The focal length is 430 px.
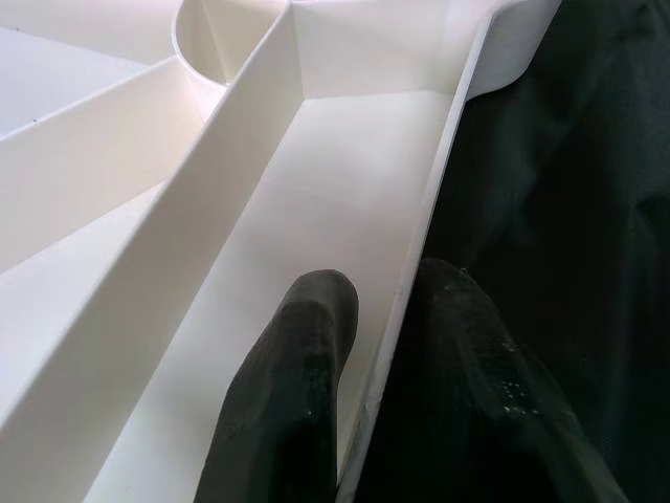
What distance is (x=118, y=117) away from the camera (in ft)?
0.446

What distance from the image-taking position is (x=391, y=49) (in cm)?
15.3

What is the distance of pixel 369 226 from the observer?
139 millimetres

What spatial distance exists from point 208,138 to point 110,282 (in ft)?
0.161

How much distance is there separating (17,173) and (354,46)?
11.8 cm

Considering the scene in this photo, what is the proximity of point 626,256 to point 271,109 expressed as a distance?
0.403 feet

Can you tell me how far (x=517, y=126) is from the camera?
0.152m

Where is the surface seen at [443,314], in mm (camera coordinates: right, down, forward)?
(17, 11, 71)

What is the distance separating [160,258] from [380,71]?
0.109m

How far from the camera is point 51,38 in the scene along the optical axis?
19.9cm

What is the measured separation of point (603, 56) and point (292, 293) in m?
0.163

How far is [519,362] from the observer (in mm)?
61

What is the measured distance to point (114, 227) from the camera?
0.477 feet

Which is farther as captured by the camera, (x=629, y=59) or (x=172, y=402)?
(x=629, y=59)

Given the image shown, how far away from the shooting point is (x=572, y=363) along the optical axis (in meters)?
0.106

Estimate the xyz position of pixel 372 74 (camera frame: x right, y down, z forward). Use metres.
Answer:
(0.013, -0.069, 0.166)

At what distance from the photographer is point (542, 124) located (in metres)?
0.152

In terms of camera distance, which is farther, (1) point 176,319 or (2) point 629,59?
(2) point 629,59

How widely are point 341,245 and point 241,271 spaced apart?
33 millimetres

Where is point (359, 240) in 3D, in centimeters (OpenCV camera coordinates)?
(0.7, -0.3, 13.7)
